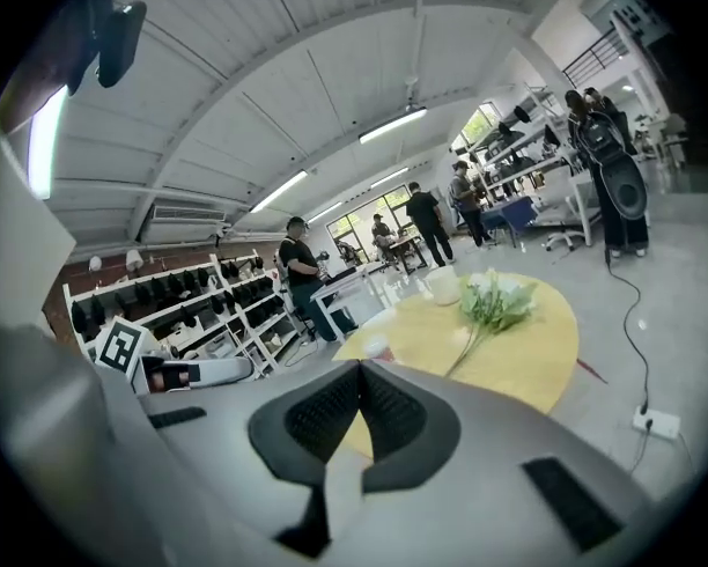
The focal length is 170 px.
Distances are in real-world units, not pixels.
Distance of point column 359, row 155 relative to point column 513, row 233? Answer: 10.7 feet
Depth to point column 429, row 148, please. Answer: 11.8 feet
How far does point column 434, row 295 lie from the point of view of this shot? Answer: 1.6 feet
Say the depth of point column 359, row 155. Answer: 10.5 feet
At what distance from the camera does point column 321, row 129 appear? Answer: 6.7 feet
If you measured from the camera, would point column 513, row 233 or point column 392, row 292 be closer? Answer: point column 513, row 233
